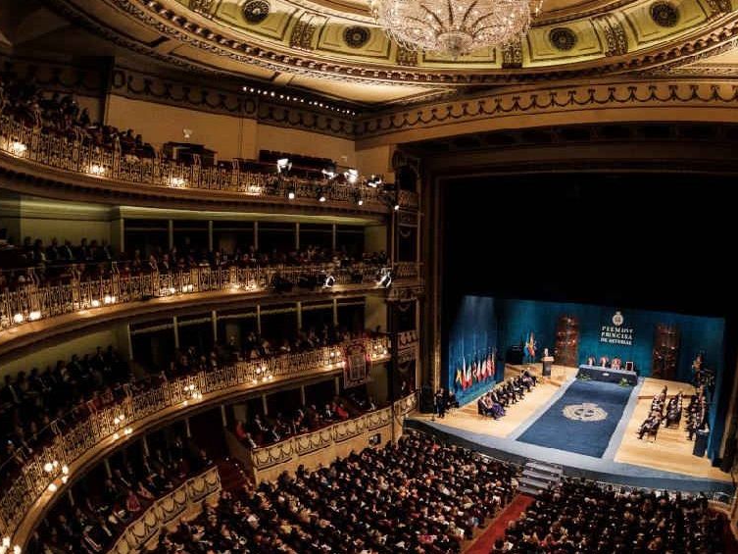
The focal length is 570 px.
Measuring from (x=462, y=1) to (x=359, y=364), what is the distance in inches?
486

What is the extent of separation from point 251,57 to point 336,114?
5.65 meters

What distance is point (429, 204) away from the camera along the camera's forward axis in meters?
21.4

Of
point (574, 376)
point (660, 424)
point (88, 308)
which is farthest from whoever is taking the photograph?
point (574, 376)

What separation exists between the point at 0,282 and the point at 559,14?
13.1m

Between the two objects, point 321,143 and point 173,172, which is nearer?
point 173,172

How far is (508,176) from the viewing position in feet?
65.7

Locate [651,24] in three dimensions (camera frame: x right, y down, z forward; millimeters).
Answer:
(6921, -6216, 13115)

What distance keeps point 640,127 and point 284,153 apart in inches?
447

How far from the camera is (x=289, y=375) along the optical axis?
17.3 meters

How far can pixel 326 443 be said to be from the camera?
17618 mm

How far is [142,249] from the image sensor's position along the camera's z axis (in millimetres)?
17068

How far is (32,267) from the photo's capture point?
10.7 m

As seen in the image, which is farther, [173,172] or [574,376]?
[574,376]

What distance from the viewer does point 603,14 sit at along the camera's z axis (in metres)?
13.4

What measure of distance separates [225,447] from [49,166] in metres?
9.35

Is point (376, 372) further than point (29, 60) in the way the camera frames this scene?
Yes

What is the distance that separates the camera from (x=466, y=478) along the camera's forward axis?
15843mm

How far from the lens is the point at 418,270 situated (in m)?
21.4

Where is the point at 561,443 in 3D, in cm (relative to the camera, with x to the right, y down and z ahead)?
(653, 567, 1857)

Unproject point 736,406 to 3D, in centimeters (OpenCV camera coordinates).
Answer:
(1096, 388, 1561)

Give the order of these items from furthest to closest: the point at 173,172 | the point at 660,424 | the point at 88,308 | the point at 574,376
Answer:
the point at 574,376 → the point at 660,424 → the point at 173,172 → the point at 88,308

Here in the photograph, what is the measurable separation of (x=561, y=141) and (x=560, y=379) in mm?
13131
